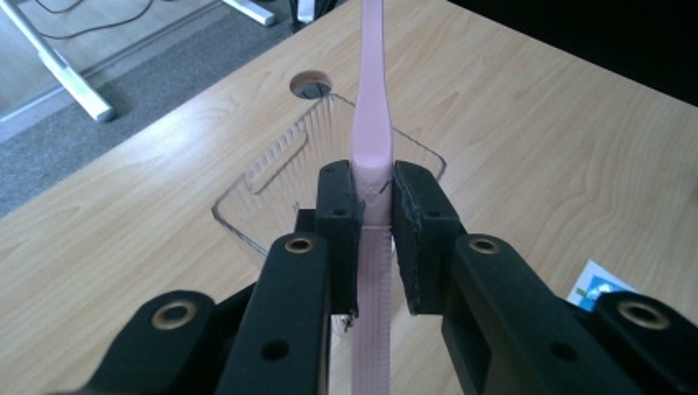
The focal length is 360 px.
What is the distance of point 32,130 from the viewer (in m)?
1.19

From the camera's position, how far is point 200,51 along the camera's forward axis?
4.661ft

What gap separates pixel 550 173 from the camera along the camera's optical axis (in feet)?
1.10

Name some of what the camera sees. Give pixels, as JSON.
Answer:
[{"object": "pink toothbrush", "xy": [372, 124]}]

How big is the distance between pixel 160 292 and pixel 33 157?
1.23 metres

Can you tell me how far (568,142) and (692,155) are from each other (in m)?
0.12

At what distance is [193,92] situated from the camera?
129.4 centimetres

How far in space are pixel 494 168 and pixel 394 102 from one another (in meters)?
0.13

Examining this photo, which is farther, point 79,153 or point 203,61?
point 203,61

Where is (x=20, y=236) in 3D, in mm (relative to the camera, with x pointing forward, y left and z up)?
(308, 286, -33)

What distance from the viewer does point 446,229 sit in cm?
8.0

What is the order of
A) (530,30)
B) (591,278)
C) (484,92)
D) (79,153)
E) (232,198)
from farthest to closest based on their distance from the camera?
1. (79,153)
2. (530,30)
3. (484,92)
4. (591,278)
5. (232,198)

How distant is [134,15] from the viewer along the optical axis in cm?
153.7

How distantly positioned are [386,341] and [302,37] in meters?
0.43

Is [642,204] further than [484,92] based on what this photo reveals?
No

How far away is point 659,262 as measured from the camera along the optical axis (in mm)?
290

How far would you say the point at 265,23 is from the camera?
152.1cm

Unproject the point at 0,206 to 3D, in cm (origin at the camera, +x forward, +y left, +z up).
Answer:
(103.7, 101.7, -2.6)
